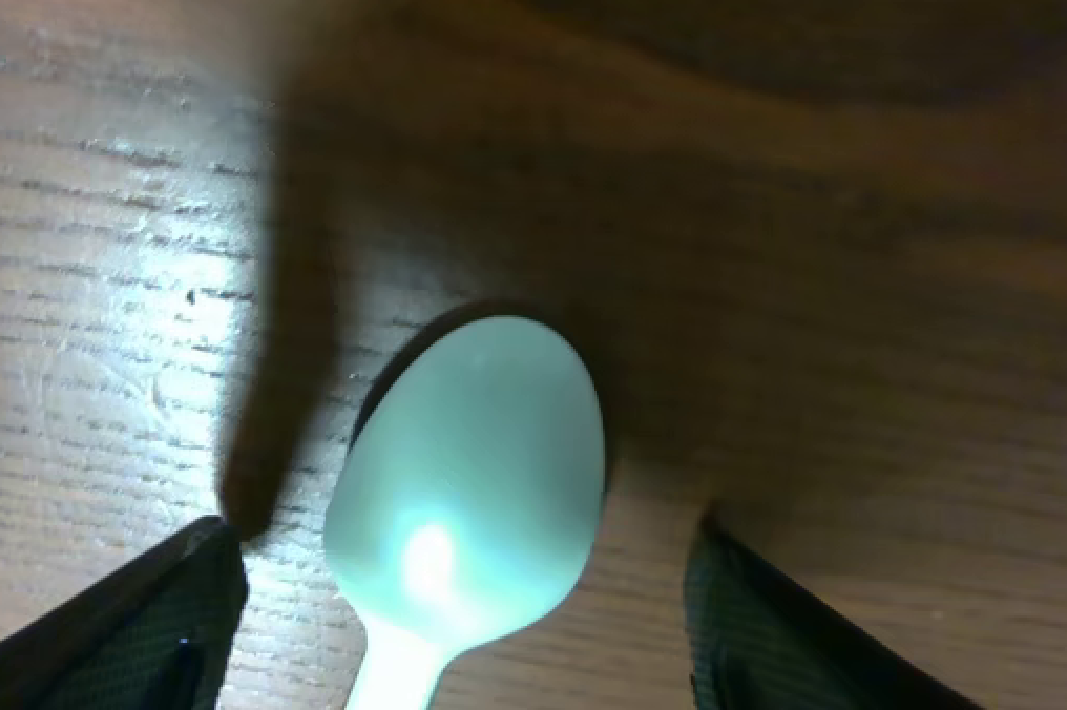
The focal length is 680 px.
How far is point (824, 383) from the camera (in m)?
0.082
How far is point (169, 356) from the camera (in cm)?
8.6
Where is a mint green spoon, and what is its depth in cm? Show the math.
Position in the image: (463, 519)
Edge pixels: (328, 513), (599, 513)
Span in pixels = 599 - 328 = 271 px
True span: about 3.5 cm
Distance = focal length * true span / span in pixels = 680 * 3.5 / 271 = 8.8 cm
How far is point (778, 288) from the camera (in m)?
0.077
